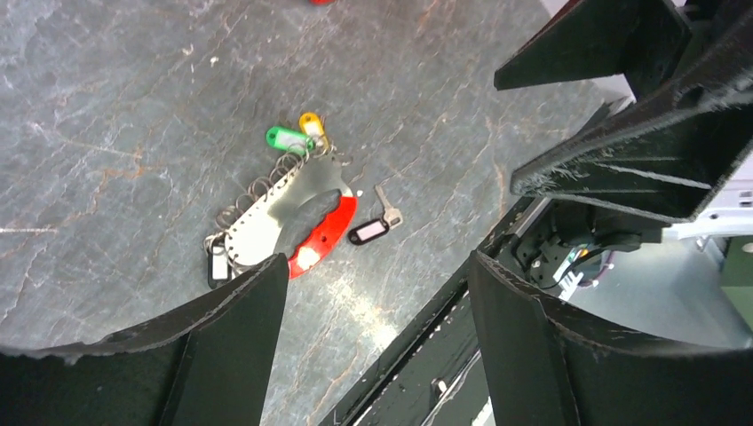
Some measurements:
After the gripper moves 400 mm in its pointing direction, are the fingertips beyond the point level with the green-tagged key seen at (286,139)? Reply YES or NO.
YES.
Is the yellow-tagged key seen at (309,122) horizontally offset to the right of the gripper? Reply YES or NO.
NO.
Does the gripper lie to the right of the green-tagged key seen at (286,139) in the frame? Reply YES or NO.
YES.
